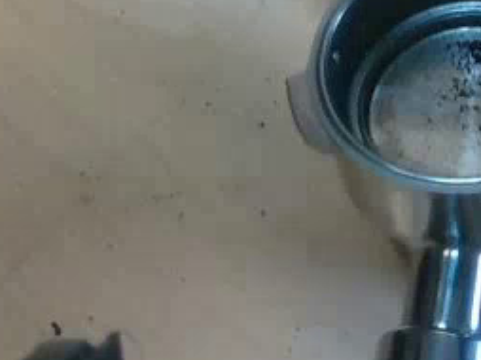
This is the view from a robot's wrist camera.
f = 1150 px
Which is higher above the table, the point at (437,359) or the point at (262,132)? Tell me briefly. The point at (437,359) is higher.
